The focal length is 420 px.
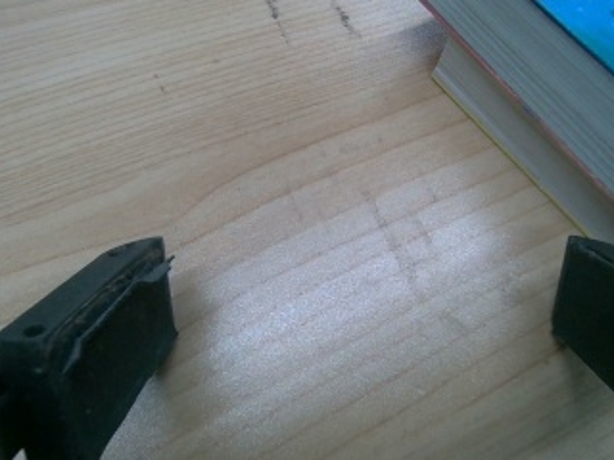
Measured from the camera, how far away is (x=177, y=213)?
112 mm

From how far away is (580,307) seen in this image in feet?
0.255

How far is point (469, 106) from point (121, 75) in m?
0.106

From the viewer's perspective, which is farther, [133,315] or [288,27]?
[288,27]

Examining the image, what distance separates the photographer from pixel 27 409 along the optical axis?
5.7cm

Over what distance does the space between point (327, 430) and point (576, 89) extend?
0.091m

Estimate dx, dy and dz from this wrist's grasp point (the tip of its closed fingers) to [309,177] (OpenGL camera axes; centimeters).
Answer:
(-1.2, 2.2, -0.2)

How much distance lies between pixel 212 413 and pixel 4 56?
131 mm

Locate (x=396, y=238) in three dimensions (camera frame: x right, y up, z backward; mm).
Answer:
(23, -2, -107)

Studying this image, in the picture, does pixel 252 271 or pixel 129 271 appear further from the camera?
pixel 252 271

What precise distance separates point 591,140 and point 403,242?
0.155 feet

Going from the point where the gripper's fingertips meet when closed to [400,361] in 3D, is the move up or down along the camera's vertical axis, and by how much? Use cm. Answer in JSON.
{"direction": "down", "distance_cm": 2.3}

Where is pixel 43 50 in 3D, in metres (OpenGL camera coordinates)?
(-0.086, 0.058, -0.137)

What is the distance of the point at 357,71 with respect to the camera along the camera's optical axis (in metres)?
0.129

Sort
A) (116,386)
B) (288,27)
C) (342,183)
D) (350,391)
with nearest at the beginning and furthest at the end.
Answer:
(116,386), (350,391), (342,183), (288,27)

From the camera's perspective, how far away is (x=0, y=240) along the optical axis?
11.0 centimetres

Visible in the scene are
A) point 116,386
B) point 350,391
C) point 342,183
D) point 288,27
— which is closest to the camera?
point 116,386

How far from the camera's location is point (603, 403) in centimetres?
9.0

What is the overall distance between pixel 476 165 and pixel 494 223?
0.70 inches

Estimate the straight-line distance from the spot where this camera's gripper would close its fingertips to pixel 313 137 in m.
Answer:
0.037

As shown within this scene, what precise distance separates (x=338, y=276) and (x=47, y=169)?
0.286ft

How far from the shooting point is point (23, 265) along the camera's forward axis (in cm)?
10.8

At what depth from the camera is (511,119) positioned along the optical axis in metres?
0.108

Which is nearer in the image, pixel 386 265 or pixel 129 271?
pixel 129 271

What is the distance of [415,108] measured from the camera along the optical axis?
0.403 feet

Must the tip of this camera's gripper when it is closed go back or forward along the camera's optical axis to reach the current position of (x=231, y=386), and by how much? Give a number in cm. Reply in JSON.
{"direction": "back", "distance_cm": 1.9}

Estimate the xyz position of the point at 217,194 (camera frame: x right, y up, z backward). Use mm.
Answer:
(-24, 10, -114)
